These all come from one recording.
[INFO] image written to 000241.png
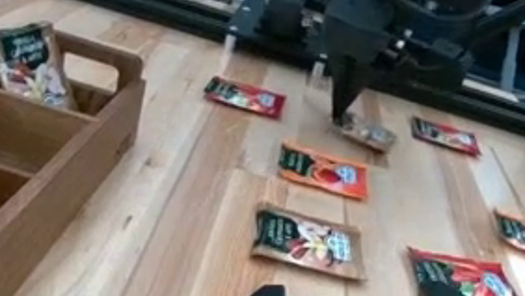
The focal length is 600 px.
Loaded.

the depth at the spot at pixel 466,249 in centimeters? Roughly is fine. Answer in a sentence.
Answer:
The image puts the spot at pixel 466,249 at a depth of 45 centimetres.
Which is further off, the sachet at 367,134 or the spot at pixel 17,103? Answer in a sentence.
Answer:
Between the sachet at 367,134 and the spot at pixel 17,103, the one lying at greater depth is the sachet at 367,134.
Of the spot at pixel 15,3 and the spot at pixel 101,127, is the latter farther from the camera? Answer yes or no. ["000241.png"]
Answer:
no
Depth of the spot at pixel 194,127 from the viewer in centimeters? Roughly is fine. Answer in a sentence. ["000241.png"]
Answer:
The depth at the spot at pixel 194,127 is 51 centimetres.
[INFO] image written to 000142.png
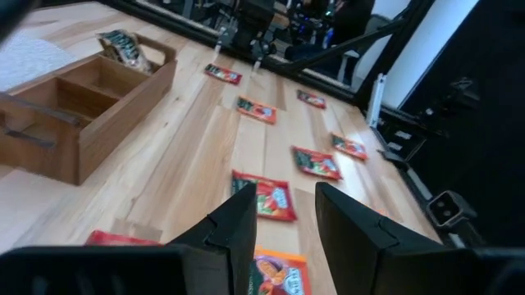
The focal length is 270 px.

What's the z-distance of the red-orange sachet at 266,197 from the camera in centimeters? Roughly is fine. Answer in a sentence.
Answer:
From where the picture was taken, the red-orange sachet at 266,197 is about 31 centimetres away.
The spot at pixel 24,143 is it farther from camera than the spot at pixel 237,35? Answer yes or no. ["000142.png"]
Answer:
no
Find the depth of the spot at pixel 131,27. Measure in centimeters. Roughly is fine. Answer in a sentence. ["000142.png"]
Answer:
The spot at pixel 131,27 appears at a camera distance of 58 centimetres.
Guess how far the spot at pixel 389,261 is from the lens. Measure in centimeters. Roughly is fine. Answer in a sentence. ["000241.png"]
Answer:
From the lens, the spot at pixel 389,261 is about 40 centimetres away.
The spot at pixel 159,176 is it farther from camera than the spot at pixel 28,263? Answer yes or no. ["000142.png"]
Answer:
yes
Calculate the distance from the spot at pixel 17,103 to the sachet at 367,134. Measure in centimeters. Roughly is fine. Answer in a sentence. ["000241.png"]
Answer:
The sachet at 367,134 lies at a distance from the spot at pixel 17,103 of about 33 centimetres.
